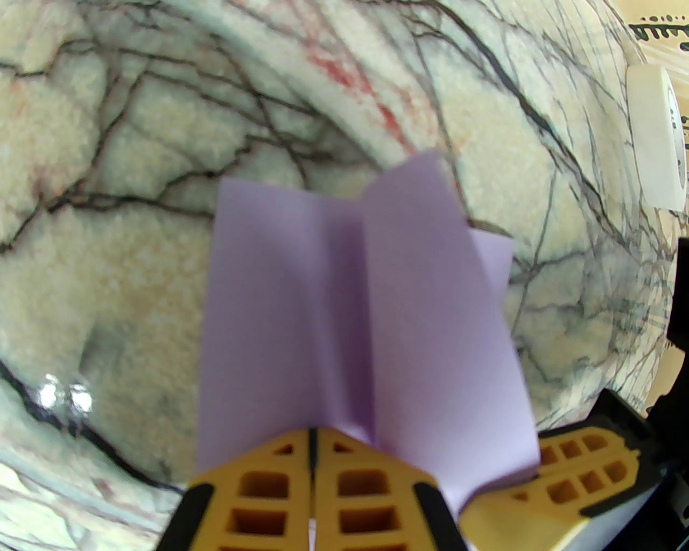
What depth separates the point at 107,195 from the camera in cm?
6.4

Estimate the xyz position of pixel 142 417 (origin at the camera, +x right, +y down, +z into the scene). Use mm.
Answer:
(-42, 37, 75)

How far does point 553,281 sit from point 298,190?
11.6 centimetres

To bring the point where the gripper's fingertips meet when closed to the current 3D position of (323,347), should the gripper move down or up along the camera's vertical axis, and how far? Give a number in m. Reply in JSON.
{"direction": "up", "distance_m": 0.026}

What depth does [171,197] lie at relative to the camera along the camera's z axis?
0.228 ft

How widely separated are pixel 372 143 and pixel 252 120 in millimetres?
30

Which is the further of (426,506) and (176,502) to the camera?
(176,502)

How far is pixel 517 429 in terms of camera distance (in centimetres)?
7.0

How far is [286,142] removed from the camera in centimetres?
7.6

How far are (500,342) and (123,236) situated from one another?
0.272 ft

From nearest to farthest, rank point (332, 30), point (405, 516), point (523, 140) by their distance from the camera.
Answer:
point (405, 516)
point (332, 30)
point (523, 140)

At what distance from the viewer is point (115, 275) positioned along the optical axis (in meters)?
0.07

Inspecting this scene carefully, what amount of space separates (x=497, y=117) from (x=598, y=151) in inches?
3.62

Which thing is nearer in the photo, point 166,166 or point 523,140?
point 166,166

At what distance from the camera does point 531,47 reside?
0.328 feet

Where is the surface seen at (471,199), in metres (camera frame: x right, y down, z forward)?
(0.047, -0.020, 0.098)

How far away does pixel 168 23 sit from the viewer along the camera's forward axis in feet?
0.20

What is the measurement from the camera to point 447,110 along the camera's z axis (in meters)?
0.09

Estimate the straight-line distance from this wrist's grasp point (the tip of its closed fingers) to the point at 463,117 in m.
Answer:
0.10

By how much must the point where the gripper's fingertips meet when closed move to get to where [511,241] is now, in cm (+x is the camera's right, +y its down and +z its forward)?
(7.3, -5.4, 1.6)

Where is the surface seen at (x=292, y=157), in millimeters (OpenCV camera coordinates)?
(-4, -24, 77)

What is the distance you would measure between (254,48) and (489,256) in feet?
0.30

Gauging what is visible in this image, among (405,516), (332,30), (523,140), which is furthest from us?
(523,140)

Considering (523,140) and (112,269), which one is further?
(523,140)

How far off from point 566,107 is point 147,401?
0.18 m

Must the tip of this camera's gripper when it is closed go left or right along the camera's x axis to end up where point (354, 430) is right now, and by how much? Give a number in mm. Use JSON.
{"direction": "right", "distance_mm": 17}

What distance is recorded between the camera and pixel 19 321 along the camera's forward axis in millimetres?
60
